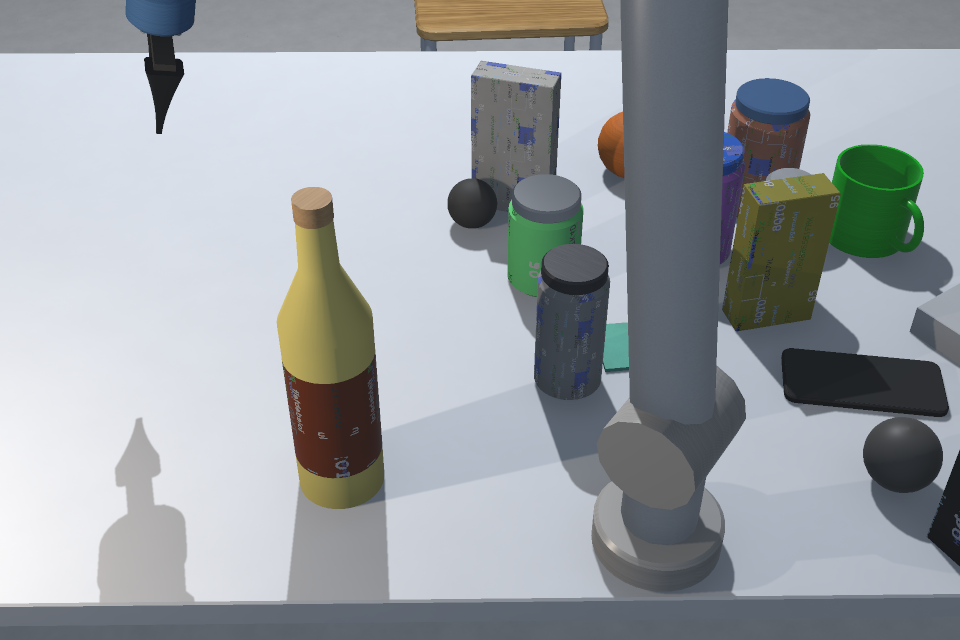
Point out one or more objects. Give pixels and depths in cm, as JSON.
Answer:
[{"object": "ball", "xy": [903, 455], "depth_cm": 100.5}, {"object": "bottle", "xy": [329, 366], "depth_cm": 92.3}]

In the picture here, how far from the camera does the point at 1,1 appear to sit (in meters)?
3.80

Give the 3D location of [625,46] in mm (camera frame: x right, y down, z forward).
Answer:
(89, -166, 719)

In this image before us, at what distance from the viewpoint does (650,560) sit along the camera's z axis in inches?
37.21

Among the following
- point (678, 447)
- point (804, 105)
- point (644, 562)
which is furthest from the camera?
point (804, 105)

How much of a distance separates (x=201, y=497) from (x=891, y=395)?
2.132 ft

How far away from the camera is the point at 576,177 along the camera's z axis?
1430 mm

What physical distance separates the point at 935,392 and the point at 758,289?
0.634 ft

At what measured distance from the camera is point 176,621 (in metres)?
0.97

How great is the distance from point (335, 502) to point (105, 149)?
677 millimetres

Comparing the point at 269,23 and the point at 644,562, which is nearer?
the point at 644,562

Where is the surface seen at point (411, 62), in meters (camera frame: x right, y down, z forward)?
(-0.096, -0.359, 1.650)

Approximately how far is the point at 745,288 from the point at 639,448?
35.2 cm

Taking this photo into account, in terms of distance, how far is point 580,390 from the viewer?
112.1 cm

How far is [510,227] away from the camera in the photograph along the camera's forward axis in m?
1.22

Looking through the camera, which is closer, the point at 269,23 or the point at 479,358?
the point at 479,358

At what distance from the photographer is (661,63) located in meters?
0.70

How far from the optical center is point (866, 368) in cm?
115.8
